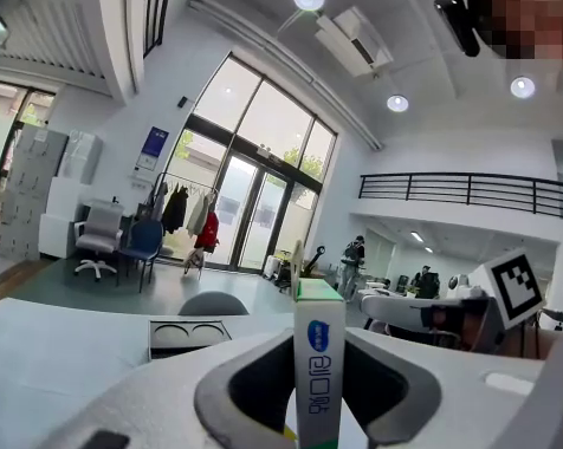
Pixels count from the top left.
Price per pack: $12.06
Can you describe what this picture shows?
A gripper holds a slim white and green box with Chinese writing above a white table, in a bright, high-ceilinged room with chairs, hanging clothes, tall glass doors and people in the background.
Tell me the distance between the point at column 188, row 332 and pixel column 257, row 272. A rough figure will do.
About 13 feet.
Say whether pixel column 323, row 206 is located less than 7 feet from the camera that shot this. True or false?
False.
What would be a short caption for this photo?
Gripper holding a small box indoors
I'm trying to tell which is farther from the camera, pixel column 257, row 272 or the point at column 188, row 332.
Pixel column 257, row 272.
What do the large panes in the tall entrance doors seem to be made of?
Glass
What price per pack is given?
The price given is $12.06 per pack.
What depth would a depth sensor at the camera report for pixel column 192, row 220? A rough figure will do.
About 9 feet.
